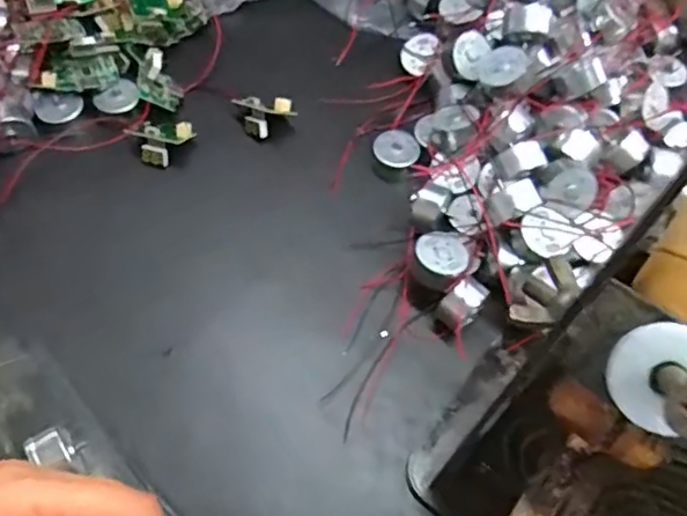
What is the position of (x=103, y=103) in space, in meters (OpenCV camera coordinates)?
(-0.125, -0.081, 0.337)

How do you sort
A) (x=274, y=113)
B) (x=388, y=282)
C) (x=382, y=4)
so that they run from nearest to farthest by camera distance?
1. (x=388, y=282)
2. (x=274, y=113)
3. (x=382, y=4)

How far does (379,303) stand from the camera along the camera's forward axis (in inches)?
11.83

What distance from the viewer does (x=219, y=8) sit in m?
0.388

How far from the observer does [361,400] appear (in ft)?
0.903

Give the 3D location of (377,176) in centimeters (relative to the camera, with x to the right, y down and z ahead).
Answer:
(1.7, -4.2, 33.1)

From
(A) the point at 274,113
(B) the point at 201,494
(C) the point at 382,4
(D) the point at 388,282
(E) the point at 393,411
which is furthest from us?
(C) the point at 382,4

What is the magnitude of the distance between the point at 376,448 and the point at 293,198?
0.431 ft

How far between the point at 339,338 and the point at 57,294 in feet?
0.420

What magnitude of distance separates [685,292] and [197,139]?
0.268m

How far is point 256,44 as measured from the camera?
1.215ft

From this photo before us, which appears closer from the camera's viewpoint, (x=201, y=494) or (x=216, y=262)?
(x=201, y=494)

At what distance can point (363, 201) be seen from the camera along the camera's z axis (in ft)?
1.065

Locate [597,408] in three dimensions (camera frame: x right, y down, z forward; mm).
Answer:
(51, 30, 130)

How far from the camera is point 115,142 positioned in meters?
0.321

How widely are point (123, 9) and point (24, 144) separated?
3.47 inches

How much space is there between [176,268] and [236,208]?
44 millimetres

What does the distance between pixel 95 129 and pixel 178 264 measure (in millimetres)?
87

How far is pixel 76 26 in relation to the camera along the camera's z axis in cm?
32.0

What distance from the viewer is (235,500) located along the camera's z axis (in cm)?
24.7

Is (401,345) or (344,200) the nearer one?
(401,345)

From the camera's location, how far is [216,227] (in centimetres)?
31.5

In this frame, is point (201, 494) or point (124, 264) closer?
point (201, 494)
